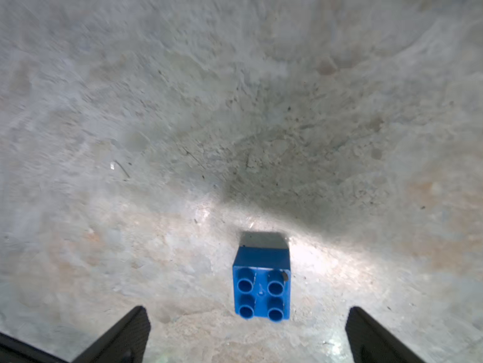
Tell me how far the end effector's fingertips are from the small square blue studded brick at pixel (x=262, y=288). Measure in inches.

0.8

